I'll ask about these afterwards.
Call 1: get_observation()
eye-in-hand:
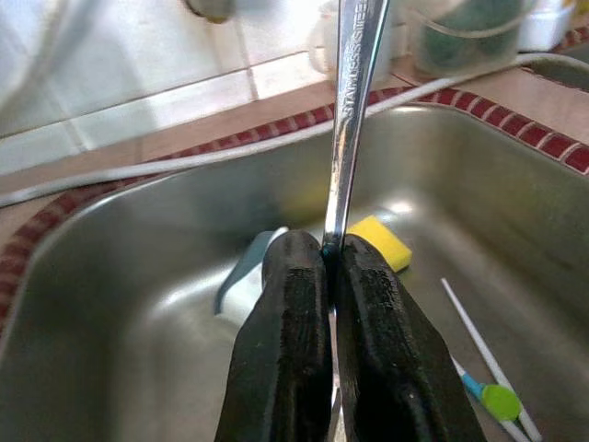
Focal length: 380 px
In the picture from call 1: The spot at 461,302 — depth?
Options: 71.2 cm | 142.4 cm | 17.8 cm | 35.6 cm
35.6 cm
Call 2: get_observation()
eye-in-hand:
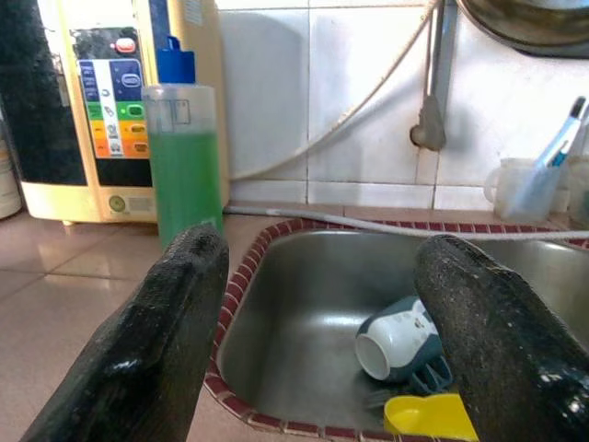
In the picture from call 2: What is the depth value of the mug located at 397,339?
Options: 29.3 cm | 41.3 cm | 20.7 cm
41.3 cm
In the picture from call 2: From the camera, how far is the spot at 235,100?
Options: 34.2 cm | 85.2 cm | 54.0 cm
54.0 cm
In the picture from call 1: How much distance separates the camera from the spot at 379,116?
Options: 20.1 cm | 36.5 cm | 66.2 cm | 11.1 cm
36.5 cm
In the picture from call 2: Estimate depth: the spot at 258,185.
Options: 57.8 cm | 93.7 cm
57.8 cm
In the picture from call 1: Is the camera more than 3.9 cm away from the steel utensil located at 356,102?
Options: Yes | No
Yes
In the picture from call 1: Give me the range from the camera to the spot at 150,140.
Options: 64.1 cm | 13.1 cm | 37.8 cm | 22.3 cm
37.8 cm
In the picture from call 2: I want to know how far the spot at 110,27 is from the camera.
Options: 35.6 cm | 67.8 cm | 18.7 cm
35.6 cm
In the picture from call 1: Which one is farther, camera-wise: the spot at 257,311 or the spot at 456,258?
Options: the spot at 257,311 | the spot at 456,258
the spot at 456,258
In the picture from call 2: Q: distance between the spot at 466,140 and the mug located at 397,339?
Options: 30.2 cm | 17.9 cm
30.2 cm
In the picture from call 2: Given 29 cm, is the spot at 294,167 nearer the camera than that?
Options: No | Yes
No
